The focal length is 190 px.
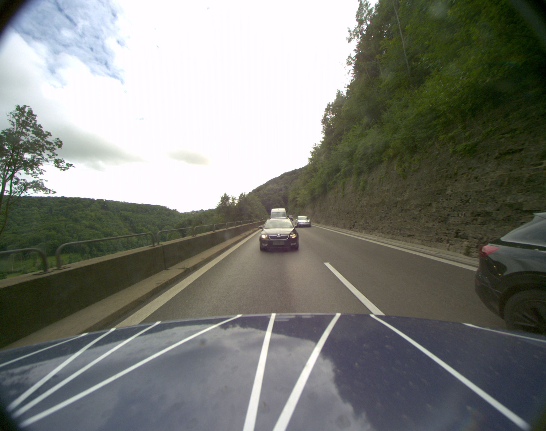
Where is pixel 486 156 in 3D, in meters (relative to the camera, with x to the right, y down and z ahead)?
(6.83, -1.97, 6.16)

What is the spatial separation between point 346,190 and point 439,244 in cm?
1738

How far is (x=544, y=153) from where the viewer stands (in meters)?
4.76

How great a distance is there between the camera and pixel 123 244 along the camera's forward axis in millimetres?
4386

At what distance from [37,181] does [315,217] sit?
111 feet

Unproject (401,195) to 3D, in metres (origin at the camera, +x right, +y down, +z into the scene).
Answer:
(6.76, -1.18, 10.15)

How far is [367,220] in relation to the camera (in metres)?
13.5

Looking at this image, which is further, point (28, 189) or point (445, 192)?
point (28, 189)

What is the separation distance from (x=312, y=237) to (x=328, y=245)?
364 centimetres

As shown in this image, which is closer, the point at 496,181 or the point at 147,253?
the point at 147,253

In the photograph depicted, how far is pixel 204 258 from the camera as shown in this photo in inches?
295

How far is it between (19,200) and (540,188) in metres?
31.8

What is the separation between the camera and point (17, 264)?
8.47ft

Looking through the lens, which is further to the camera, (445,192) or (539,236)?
(445,192)

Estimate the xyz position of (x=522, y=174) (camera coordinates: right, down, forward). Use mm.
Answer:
(6647, -1156, 5125)

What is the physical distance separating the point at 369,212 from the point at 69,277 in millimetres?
14360

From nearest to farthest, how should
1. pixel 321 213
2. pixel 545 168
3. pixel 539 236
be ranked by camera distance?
pixel 539 236
pixel 545 168
pixel 321 213

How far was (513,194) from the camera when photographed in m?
5.23

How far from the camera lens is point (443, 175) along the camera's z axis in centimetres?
765

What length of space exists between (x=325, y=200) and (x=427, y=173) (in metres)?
19.8

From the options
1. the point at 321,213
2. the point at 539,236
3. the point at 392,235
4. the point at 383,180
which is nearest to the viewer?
the point at 539,236

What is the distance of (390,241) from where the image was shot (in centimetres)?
1023

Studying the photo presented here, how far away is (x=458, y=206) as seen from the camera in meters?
6.71
